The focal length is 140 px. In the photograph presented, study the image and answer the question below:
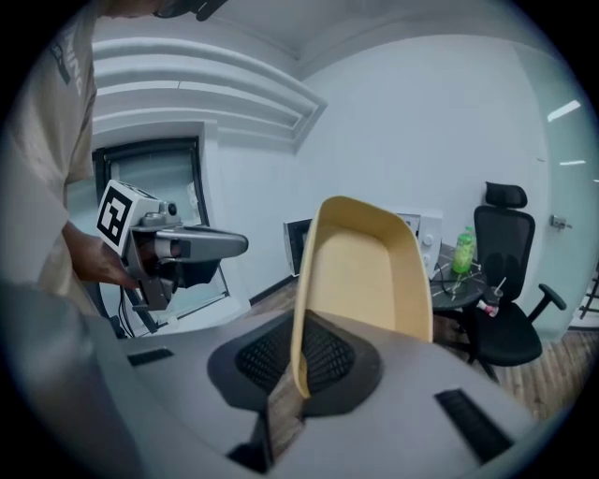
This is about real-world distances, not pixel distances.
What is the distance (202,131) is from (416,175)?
5.691 feet

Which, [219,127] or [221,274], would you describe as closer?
[219,127]

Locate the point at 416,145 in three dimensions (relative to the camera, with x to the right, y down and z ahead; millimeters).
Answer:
(881, -703, 763)

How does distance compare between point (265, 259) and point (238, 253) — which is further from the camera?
point (265, 259)

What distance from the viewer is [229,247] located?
15.8 centimetres

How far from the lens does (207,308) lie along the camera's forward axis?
1215 mm

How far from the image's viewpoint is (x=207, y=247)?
140 mm

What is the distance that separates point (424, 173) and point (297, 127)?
1.42 m

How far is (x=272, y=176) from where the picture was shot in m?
1.39

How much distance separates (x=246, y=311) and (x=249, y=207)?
104.2 centimetres

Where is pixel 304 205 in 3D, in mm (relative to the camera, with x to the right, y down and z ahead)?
(55, -404, 1680)

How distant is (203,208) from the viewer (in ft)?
3.69

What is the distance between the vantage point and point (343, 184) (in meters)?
1.28

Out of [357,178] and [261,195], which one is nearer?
[357,178]

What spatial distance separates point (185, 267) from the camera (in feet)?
0.53

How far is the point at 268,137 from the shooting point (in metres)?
1.29

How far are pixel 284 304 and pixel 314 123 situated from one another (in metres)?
1.96

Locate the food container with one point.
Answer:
(367,267)
